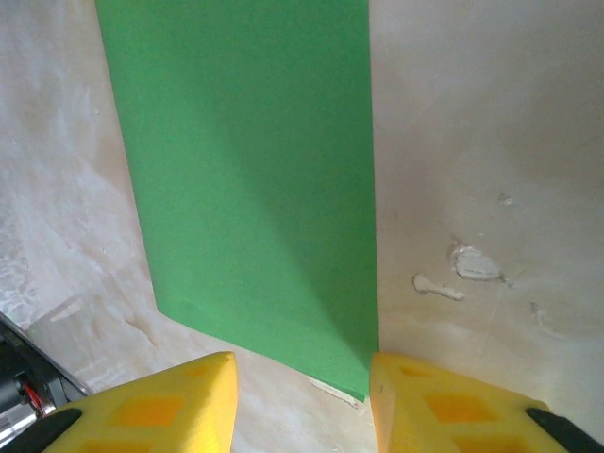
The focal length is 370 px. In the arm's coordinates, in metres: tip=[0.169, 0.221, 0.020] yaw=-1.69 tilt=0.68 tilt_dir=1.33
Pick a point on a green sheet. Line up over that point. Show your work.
Green sheet: pixel (243, 94)
Going straight down, the gripper lands at: (332, 345)
Error right in the image ~ -0.028 m
Error up in the image ~ 0.065 m
Image right, in the arm's axes = (cos(yaw), sin(yaw)) = (cos(-1.69), sin(-1.69)) = (-0.119, -0.993)
Image up, in the arm's axes = (-sin(yaw), cos(yaw)) = (0.993, -0.119)
Move = error right * image right + error up * image up = -0.028 * (-0.119, -0.993) + 0.065 * (0.993, -0.119) = (0.068, 0.020) m
Goal = tip + move = (0.169, 0.221) + (0.068, 0.020) = (0.237, 0.241) m
Length of the move = sqrt(0.068**2 + 0.020**2) = 0.071 m
Already lined up (within 0.02 m)? 0.071 >= 0.02, so no
